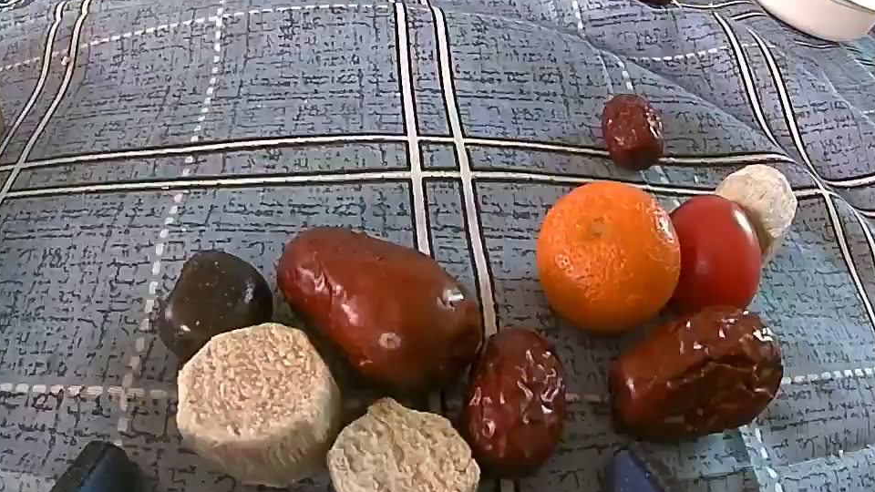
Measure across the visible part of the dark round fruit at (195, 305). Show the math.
Real span ≈ 2.6 cm
Endpoints: (155, 325), (261, 273)
Apparent span = √((261 - 155)² + (325 - 273)²) = 118 px
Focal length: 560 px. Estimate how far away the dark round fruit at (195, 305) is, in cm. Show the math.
Distance = focal length × real span / apparent span = 560 × 2.6 / 118 = 12.3 cm
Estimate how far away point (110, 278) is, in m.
0.14
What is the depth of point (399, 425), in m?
0.10
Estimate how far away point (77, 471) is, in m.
0.09
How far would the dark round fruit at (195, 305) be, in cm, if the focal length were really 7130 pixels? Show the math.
Distance = focal length × real span / apparent span = 7130 × 2.6 / 118 = 157.1 cm
